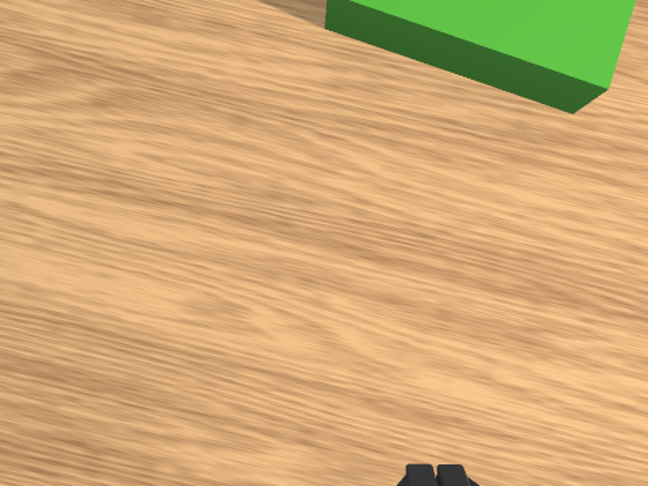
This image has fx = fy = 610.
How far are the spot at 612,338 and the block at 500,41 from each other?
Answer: roughly 14 cm
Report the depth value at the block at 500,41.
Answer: roughly 25 cm
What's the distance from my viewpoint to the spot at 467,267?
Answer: roughly 27 cm
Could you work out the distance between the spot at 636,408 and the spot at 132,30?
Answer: roughly 28 cm
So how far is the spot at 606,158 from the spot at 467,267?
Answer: roughly 8 cm
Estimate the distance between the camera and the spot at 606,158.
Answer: roughly 28 cm
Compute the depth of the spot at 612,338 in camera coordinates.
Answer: roughly 27 cm
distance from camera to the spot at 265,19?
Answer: roughly 28 cm
